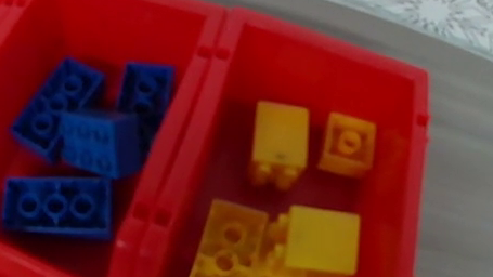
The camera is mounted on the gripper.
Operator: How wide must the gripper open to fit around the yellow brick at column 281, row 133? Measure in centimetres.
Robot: 3.1cm
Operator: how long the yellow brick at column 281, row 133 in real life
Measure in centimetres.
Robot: 4.9cm
